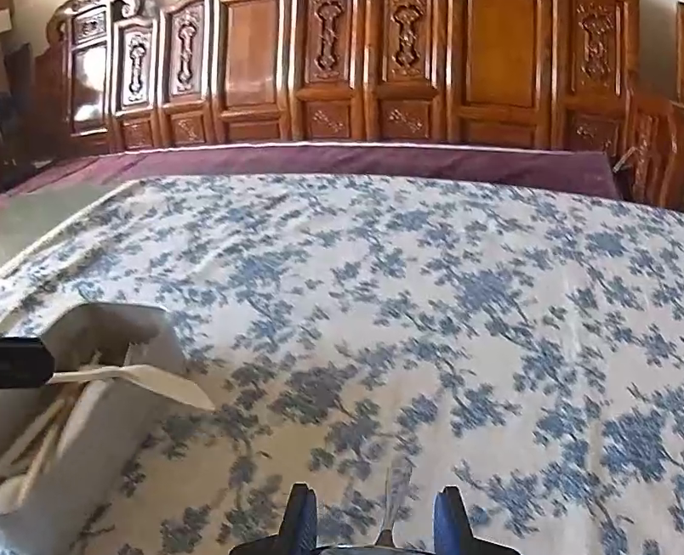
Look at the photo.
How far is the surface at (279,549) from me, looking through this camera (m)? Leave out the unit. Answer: 0.090
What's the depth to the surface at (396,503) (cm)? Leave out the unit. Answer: 28.2
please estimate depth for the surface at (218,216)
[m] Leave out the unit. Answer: 0.700
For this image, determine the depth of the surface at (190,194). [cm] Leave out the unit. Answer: 80.4
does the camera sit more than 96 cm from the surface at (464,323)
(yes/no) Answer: No
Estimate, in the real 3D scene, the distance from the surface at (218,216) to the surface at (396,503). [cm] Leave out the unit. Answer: 51.2
